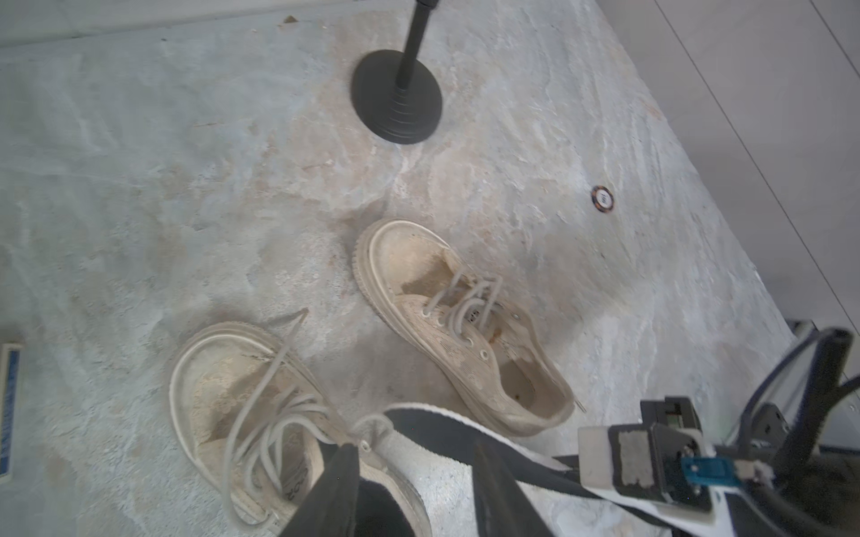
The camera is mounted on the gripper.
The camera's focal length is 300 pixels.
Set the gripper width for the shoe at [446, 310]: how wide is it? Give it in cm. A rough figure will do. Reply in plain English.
8 centimetres, roughly.
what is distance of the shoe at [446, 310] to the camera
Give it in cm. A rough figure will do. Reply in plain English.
Roughly 25 centimetres.
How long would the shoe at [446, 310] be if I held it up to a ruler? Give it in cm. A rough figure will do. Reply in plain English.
Roughly 23 centimetres.
